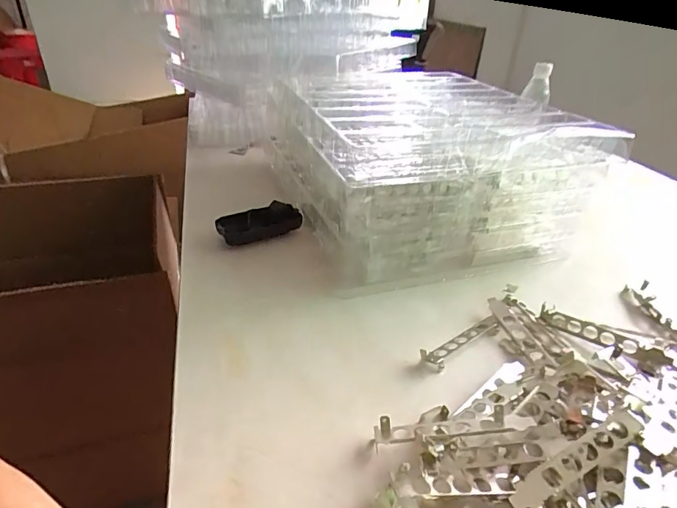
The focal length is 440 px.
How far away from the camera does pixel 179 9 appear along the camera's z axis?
82.7cm

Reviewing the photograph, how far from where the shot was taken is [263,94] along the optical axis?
79.7cm

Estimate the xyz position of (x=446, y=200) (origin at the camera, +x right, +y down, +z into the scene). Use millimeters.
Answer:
(120, -60, 492)

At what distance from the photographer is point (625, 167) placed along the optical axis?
52.2 cm

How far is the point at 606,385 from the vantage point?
37.3cm

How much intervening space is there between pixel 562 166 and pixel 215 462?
47.1 cm

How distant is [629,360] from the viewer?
41.0 centimetres

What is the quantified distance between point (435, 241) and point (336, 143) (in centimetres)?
16.5

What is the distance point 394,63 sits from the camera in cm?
110.3

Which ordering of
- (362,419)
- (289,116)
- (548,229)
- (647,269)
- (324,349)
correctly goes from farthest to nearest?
(289,116)
(548,229)
(647,269)
(324,349)
(362,419)

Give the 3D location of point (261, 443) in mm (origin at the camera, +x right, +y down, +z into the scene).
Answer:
(-63, 155, 362)

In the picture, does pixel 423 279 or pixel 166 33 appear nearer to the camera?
pixel 423 279

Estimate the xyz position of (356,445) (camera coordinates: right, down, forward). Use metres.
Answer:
(0.014, 0.151, 0.349)

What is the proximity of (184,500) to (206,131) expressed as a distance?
765 mm

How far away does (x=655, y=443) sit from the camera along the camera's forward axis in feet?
1.014

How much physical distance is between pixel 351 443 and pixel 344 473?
0.083 feet

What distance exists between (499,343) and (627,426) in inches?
5.49

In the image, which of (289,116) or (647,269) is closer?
(647,269)

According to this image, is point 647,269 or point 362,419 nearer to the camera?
point 362,419

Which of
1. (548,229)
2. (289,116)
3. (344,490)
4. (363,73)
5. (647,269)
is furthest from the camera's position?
(363,73)

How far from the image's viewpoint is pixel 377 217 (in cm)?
49.4

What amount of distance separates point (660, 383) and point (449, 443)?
0.670 ft

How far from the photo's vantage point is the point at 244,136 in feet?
3.226
